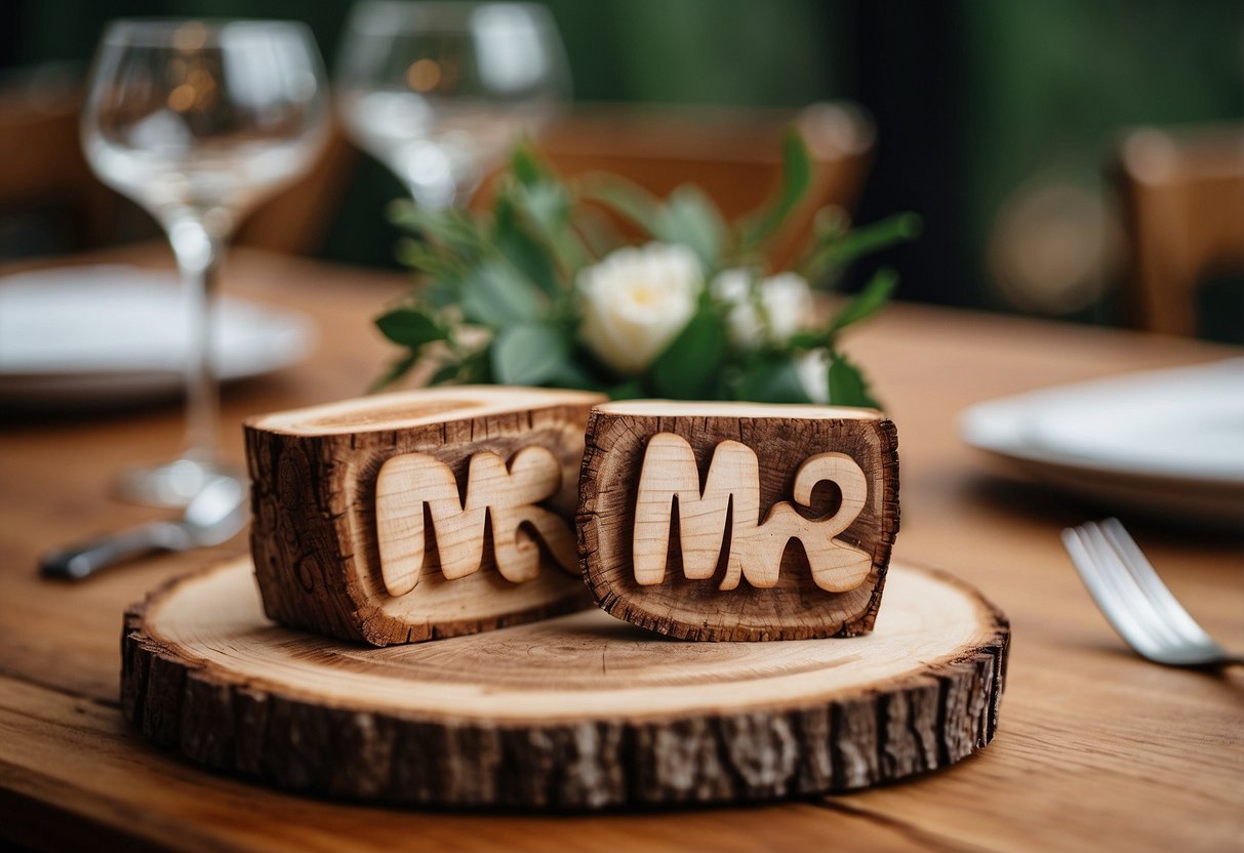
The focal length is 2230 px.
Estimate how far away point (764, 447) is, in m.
0.68
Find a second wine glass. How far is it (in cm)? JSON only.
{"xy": [202, 169], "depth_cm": 91.1}
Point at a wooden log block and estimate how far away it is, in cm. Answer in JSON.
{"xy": [562, 700], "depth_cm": 62.2}
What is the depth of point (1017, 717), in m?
0.68
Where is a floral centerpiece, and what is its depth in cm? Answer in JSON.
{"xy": [635, 296], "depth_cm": 80.9}
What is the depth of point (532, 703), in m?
0.62
